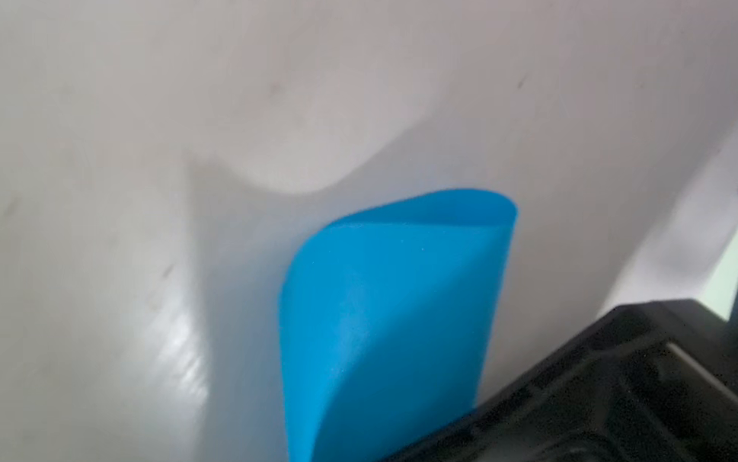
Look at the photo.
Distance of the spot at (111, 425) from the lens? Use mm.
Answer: It's roughly 65 mm from the lens.
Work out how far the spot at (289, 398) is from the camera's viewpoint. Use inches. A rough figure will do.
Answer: Depth: 3 in.
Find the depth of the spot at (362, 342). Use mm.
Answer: Maybe 92 mm.
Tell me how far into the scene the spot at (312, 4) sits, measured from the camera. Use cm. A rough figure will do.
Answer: It's roughly 7 cm from the lens.
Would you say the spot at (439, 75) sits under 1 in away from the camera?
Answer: no
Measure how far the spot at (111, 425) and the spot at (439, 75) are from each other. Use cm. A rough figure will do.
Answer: About 7 cm.
